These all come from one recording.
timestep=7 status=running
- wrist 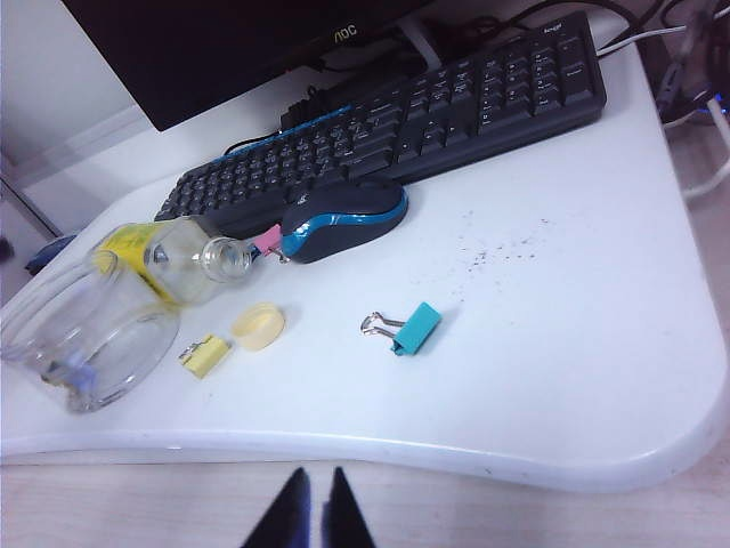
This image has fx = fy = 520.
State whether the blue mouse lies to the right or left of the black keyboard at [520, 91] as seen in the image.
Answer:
Left.
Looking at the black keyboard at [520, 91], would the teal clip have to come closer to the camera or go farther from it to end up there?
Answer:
Farther.
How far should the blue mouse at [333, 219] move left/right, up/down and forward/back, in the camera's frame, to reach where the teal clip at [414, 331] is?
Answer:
Right by 1.8 in, down by 2.5 in, back by 3.8 in.
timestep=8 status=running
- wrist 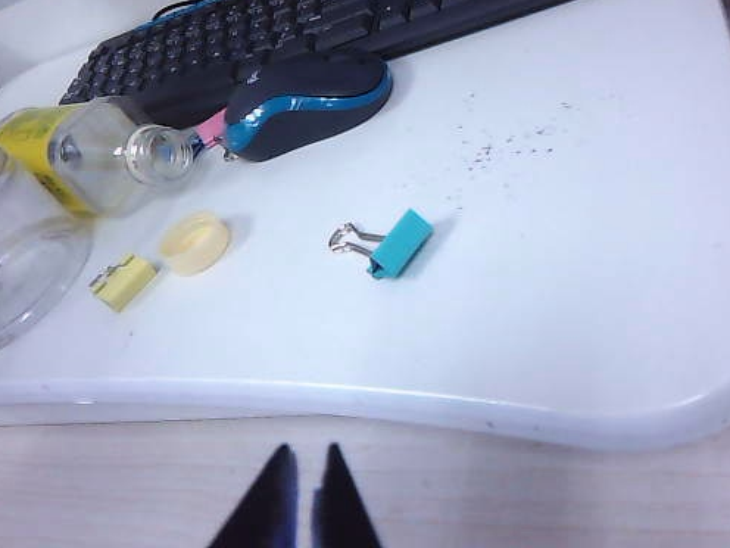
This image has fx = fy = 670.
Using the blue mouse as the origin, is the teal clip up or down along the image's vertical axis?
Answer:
Down.
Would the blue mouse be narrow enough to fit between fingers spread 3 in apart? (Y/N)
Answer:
Y.
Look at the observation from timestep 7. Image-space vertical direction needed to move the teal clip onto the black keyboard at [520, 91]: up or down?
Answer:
Up.
